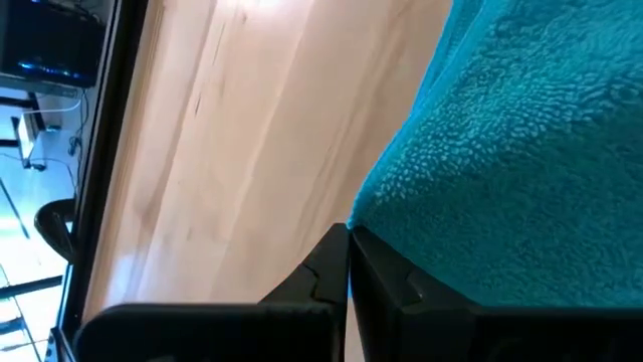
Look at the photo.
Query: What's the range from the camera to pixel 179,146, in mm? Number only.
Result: 250
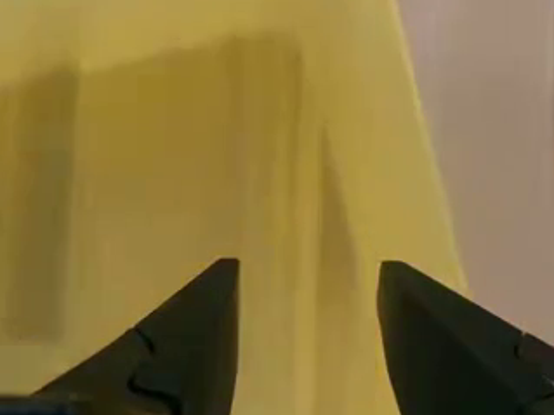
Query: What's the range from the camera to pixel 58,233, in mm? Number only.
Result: 186
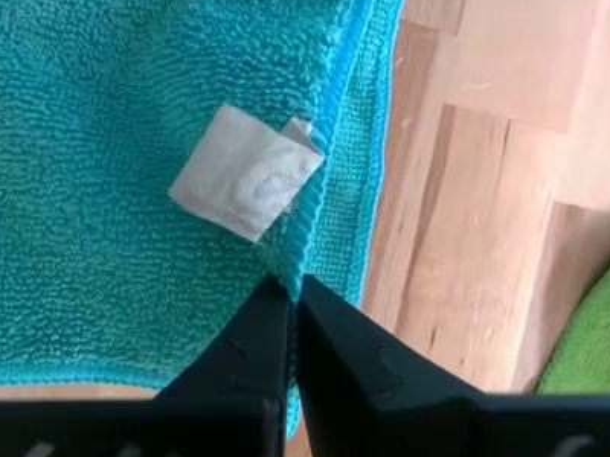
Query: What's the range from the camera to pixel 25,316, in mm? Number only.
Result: 125
